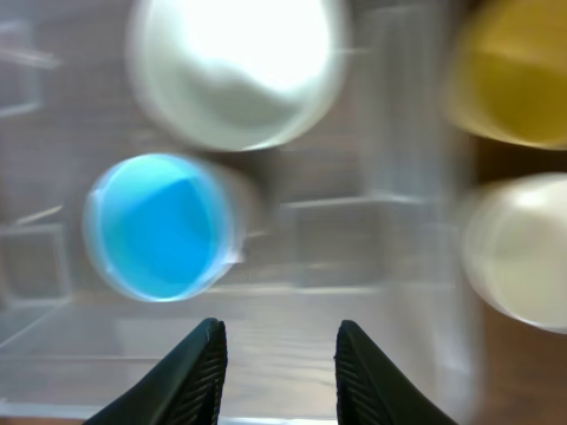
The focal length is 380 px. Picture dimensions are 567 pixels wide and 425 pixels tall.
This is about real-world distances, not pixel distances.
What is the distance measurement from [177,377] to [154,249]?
159 mm

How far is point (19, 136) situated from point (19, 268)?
0.121 metres

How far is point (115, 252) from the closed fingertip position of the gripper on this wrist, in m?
0.144

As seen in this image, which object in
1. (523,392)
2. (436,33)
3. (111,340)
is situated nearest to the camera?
(436,33)

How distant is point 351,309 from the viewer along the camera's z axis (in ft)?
0.964

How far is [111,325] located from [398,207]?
26.5cm

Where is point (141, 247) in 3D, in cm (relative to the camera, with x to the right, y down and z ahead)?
(-7.9, 1.9, 21.2)

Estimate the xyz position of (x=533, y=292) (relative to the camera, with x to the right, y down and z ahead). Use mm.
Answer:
(130, 41, 200)

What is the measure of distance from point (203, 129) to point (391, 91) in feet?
0.433

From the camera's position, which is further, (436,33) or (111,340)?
(111,340)

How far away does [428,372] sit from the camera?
0.290 metres

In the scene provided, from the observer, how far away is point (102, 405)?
353 mm

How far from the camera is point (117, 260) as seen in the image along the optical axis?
0.206 meters

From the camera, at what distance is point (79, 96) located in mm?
309

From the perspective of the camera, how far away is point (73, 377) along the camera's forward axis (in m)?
0.354

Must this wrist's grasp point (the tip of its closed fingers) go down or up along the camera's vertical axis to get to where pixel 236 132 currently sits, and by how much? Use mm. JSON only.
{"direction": "up", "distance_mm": 87}

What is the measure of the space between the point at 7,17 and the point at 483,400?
48.4 centimetres

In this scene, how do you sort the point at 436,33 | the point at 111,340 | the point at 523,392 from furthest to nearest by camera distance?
1. the point at 111,340
2. the point at 523,392
3. the point at 436,33

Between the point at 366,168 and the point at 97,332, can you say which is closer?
the point at 366,168

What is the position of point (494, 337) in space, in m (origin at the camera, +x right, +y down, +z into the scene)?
(0.151, 0.090, 0.276)

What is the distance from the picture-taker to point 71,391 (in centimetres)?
35.7

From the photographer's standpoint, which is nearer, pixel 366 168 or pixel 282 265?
pixel 366 168

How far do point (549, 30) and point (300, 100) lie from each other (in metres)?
0.144

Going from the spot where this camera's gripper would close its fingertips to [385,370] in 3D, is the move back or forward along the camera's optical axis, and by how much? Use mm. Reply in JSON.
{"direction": "back", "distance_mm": 27}

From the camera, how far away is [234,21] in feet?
0.829

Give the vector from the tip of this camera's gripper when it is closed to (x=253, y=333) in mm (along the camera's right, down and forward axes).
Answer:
(-23, 64, 217)

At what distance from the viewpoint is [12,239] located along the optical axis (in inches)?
13.56
